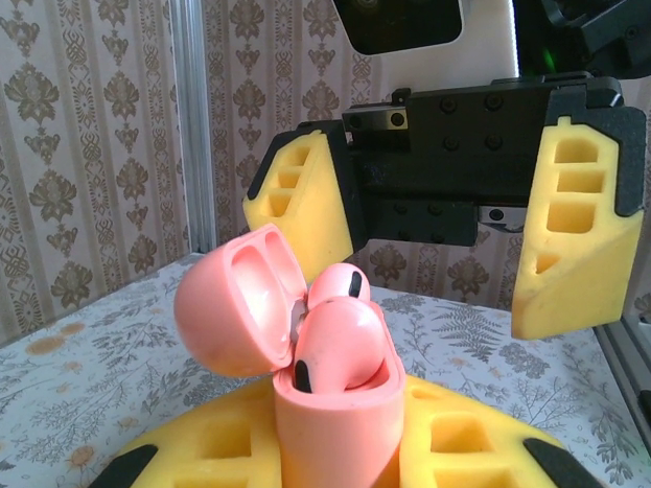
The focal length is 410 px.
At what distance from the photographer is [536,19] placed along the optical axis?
0.202 metres

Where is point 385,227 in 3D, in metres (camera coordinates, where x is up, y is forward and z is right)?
(0.008, 0.194, 0.028)

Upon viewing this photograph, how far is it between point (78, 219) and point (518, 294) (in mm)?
667

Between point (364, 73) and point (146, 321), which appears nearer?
point (146, 321)

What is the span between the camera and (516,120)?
14.5 cm

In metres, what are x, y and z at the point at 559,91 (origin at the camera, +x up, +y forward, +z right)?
(0.049, 0.129, 0.075)

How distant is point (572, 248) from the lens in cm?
9.8

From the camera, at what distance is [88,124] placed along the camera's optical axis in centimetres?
60.8

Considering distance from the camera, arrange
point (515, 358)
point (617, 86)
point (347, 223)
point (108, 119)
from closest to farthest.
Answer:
1. point (617, 86)
2. point (347, 223)
3. point (515, 358)
4. point (108, 119)

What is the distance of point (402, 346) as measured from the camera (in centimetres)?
52.7

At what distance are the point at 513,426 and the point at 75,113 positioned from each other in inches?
27.03

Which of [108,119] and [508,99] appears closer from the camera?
[508,99]

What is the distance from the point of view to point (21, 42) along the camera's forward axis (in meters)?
0.511

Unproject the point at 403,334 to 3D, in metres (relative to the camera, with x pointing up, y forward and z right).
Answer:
(-0.124, 0.554, 0.107)

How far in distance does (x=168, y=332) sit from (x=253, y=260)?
52.2 cm

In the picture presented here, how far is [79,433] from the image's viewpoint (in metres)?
0.378

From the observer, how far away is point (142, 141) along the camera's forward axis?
706mm

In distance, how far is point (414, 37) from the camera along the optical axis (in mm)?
138

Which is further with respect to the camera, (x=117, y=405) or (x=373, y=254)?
(x=373, y=254)

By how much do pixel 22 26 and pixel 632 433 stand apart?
828 millimetres

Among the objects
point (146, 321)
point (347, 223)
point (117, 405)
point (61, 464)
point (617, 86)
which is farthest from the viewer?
point (146, 321)

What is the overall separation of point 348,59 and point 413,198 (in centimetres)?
55.4

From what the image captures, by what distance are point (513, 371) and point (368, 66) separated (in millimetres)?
495
